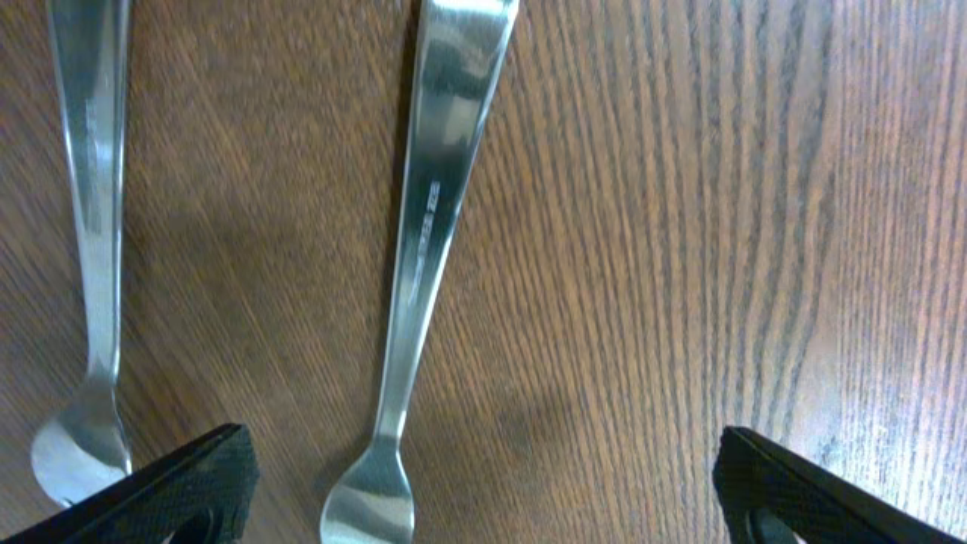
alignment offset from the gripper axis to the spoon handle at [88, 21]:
8 cm to the left, 8 cm up.
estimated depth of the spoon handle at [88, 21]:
10 cm.
